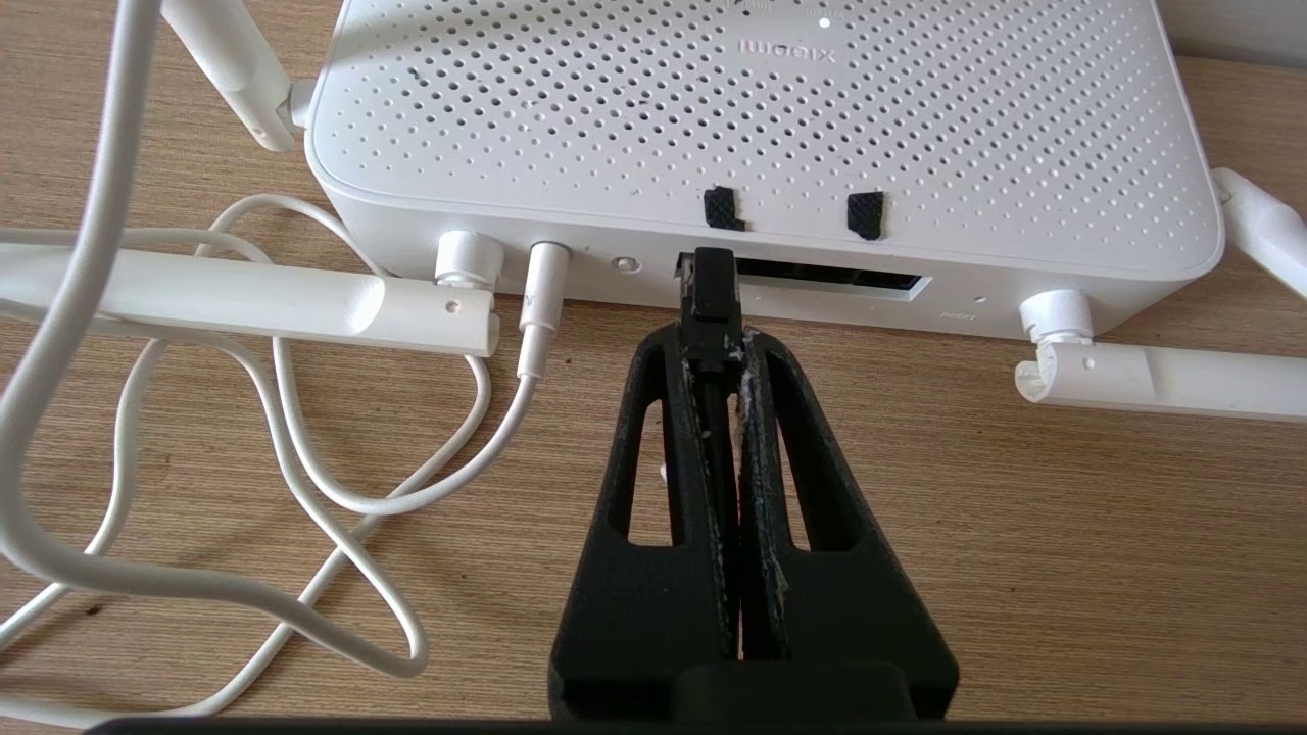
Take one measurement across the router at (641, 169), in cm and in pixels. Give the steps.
Actual size ≈ 19.6 cm
Edges: (311, 169), (1209, 169)
Apparent size = 1209 - 311 = 898 px
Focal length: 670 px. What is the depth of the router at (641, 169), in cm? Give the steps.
Distance = focal length · actual size / apparent size = 670 · 19.6 / 898 = 14.6 cm
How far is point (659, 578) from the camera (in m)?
0.079
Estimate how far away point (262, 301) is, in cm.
12.6
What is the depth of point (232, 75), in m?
0.132
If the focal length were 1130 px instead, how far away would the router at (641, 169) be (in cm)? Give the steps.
Distance = focal length · actual size / apparent size = 1130 · 19.6 / 898 = 24.7 cm
